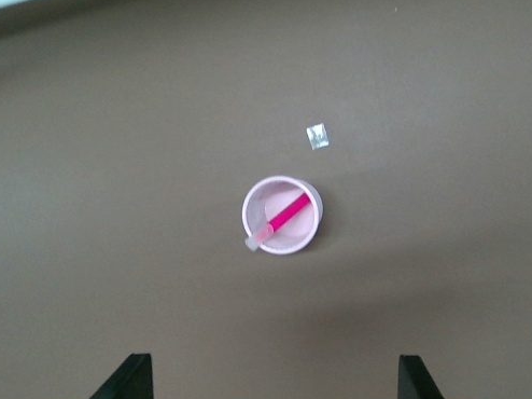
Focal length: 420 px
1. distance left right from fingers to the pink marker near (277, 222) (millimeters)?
left 22 mm
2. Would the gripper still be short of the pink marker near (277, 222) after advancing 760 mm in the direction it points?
no
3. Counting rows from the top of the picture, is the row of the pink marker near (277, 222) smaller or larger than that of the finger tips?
smaller
